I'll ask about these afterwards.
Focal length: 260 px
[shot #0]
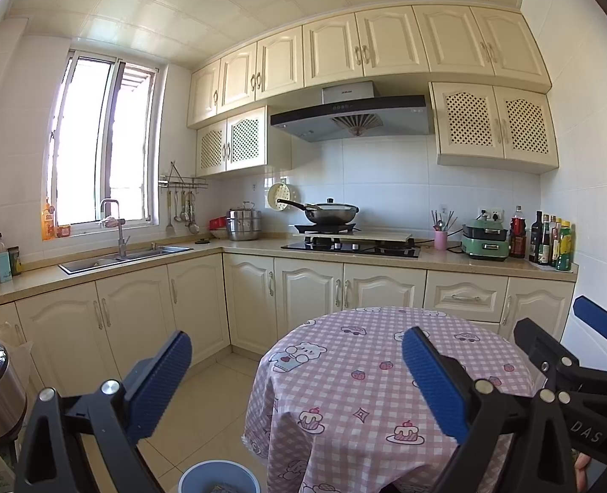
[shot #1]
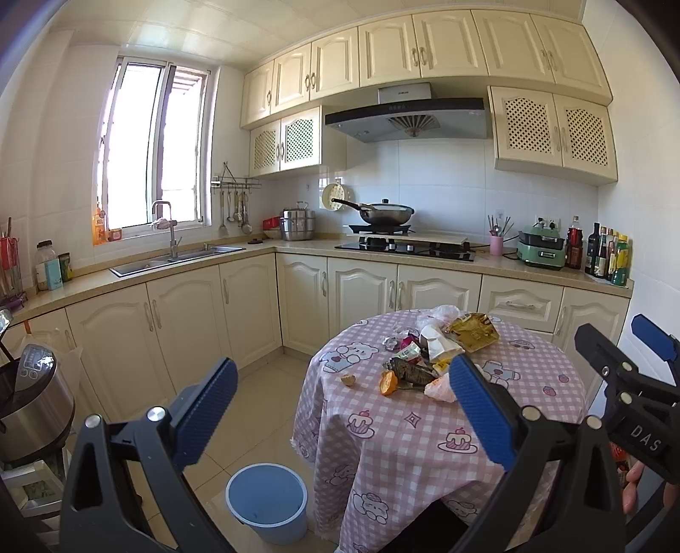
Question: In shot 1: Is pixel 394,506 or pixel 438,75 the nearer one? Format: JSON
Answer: {"answer": "pixel 394,506"}

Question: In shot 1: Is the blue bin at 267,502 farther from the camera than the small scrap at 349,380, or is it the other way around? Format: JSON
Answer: {"answer": "blue bin"}

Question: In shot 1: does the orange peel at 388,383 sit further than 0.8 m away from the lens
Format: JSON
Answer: {"answer": false}

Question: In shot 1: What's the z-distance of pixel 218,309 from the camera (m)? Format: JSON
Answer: {"answer_m": 1.33}

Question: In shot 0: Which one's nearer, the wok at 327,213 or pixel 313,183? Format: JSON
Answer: {"answer": "wok at 327,213"}

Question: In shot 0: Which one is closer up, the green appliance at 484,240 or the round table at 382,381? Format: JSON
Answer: {"answer": "round table"}

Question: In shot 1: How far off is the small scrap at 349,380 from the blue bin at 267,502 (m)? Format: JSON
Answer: {"answer_m": 0.72}

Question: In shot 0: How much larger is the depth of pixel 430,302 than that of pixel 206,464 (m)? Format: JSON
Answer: {"answer_m": 0.53}

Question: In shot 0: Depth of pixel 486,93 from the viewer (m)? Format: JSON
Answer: {"answer_m": 1.02}

